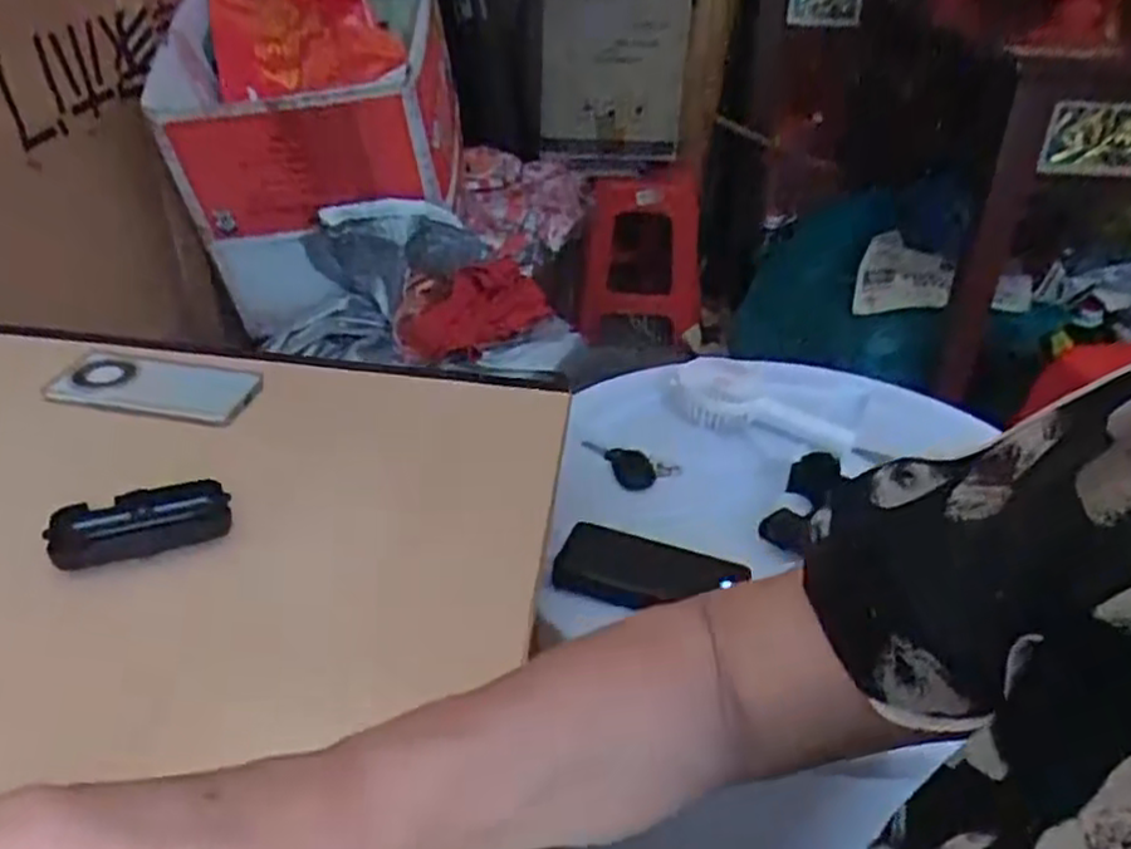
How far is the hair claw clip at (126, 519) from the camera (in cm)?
60.2
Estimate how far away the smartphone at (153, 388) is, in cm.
75.5
